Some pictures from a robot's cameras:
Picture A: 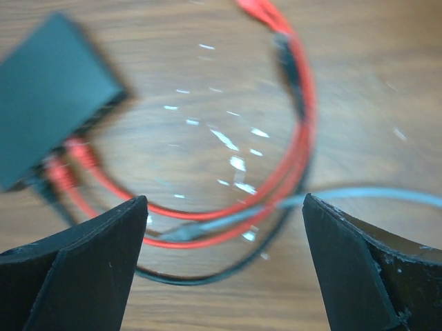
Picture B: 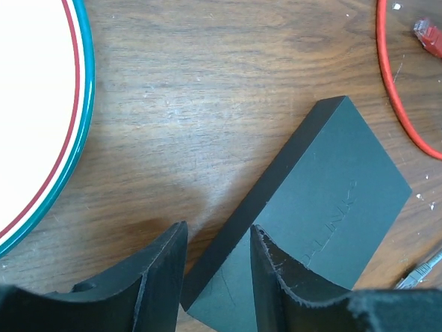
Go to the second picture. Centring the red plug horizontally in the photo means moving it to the left.
